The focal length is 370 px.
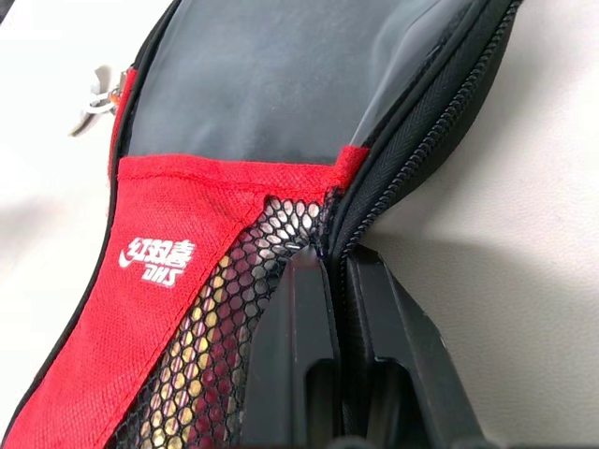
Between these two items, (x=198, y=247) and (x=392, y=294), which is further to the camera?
(x=198, y=247)

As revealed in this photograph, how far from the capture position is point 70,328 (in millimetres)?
167

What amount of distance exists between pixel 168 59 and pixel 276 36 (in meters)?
0.075

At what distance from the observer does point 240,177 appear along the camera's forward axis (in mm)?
118

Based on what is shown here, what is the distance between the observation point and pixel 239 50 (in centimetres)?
15.8

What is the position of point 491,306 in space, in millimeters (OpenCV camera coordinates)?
(49, 20, 91)

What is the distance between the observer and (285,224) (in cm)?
10.5

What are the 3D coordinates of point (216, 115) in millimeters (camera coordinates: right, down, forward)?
(-32, -45, 152)

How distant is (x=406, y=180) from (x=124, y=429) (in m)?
0.099

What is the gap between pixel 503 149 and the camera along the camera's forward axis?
0.103 metres

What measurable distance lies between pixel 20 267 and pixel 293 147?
0.761ft

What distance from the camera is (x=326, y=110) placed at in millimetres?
120

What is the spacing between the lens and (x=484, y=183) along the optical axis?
10.3 centimetres

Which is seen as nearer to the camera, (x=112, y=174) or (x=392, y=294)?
(x=392, y=294)

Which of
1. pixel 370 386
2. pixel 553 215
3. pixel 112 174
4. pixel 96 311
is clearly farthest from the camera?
pixel 112 174

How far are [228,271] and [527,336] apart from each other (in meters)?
0.078

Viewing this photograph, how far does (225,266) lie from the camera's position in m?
0.108

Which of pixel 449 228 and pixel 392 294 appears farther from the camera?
pixel 449 228

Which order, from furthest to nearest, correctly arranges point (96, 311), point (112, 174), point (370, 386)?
point (112, 174) > point (96, 311) > point (370, 386)

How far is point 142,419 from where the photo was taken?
99 millimetres

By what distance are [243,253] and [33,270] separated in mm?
206

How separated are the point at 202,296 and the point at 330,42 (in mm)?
96

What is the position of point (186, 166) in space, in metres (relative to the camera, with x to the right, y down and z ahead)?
(-0.042, -0.023, 0.144)
